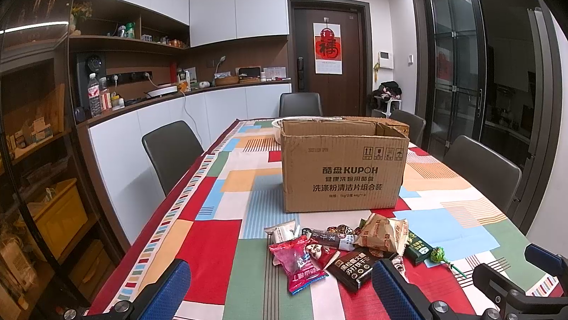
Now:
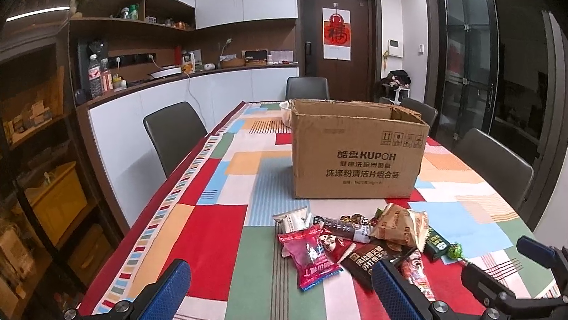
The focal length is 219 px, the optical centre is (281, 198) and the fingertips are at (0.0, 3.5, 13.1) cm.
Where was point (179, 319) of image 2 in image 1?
out of view
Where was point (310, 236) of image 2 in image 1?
[297, 245]
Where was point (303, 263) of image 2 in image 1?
[291, 270]
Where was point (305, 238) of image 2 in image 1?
[293, 248]
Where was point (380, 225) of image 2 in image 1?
[363, 234]
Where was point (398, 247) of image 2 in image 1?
[380, 253]
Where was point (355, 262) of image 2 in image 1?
[339, 267]
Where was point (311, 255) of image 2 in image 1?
[299, 263]
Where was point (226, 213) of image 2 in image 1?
[222, 227]
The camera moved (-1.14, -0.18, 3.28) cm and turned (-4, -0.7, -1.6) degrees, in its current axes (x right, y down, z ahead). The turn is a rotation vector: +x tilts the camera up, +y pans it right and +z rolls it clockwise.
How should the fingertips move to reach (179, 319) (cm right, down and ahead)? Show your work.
Same point in image 1: out of view, so can't triangulate
Depth ≈ 20.1 cm
Right of the camera ≈ -11.6 cm
Down from the camera ≈ 13.7 cm
From the fingertips = (right, down, depth) - fingertips = (-11.6, 13.7, 20.1) - (0.0, 3.5, 13.1) = (-11.6, 10.2, 7.0) cm
Is that point where the fingertips would close? no
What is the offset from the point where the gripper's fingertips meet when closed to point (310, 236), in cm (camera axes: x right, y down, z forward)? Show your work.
Same point in image 1: (297, 245)
Lens distortion: small
With the camera's turn undone = (297, 245) rotated by (4, 0.7, 1.6) degrees = (298, 230)
Parallax in x = 298 - 310 = -12 px
Pixels from centre = 298 - 281 = 17 px
Depth = (focal length × move right - pixels from centre × move ahead) / parallax = (219 × (-1.14) - 17 × 3.28) / (-12) = (-249.66 - 55.76) / (-12) = -305.42 / (-12) = 25.5 cm
Right of the camera = (x - centre x) × depth / focal length = (310 - 281) × 25.5 / 219 = 3.4 cm
Down from the camera = (y - centre y) × depth / focal length = (236 - 198) × 25.5 / 219 = 4.4 cm
From the fingertips = (right, down, depth) - fingertips = (3.4, 4.4, 25.5) - (0.0, 3.5, 13.1) = (3.4, 0.9, 12.4) cm
Is that point where the fingertips would close? no
